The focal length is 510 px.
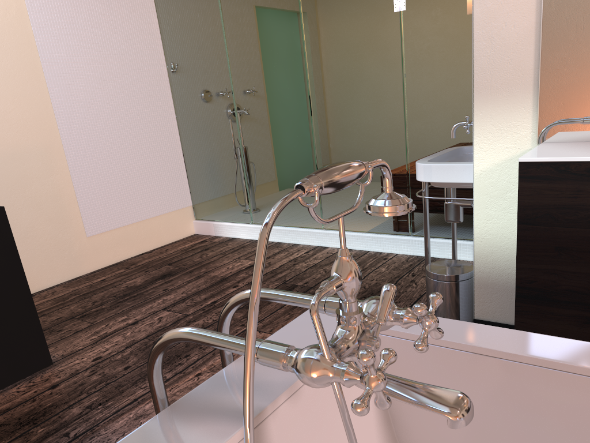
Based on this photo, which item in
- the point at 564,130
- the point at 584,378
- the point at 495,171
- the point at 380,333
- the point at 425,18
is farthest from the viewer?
the point at 425,18

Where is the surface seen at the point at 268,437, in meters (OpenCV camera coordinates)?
(-0.04, 0.29, 0.77)

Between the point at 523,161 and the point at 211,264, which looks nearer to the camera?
the point at 523,161

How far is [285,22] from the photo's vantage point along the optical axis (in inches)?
137

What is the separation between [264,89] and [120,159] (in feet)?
4.02

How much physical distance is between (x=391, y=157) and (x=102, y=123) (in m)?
2.11

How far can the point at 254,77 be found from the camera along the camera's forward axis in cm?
374

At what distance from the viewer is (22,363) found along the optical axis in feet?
7.52

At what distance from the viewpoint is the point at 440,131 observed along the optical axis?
3092 mm

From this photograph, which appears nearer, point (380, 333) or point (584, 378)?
point (584, 378)

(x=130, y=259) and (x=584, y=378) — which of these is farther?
(x=130, y=259)

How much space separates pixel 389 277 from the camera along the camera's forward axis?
308cm

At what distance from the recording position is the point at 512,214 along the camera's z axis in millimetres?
1987

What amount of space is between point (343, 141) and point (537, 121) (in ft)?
5.74

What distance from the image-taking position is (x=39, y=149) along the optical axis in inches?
133

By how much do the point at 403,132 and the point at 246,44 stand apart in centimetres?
136

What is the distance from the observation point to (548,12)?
1.72 meters

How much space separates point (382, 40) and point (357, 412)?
301 cm

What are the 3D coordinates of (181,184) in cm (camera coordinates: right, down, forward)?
(-98, -50, 442)

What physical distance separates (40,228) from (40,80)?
0.97 metres

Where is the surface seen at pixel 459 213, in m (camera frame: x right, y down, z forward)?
(0.83, -0.15, 2.59)

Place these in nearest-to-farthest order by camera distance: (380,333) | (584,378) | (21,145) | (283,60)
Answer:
(584,378), (380,333), (21,145), (283,60)

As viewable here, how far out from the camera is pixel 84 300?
320 cm
